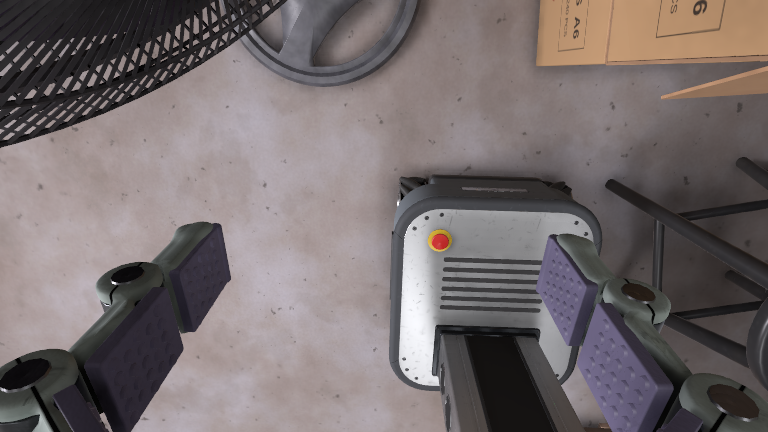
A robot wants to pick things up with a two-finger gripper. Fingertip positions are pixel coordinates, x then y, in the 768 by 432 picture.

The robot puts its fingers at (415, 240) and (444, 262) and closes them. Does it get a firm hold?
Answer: No

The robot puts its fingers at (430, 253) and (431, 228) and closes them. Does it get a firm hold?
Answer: No

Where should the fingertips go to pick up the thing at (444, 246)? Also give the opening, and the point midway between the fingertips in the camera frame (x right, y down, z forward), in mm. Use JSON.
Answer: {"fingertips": [[426, 244], [454, 237]], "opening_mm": 56, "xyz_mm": [111, 49, 806]}

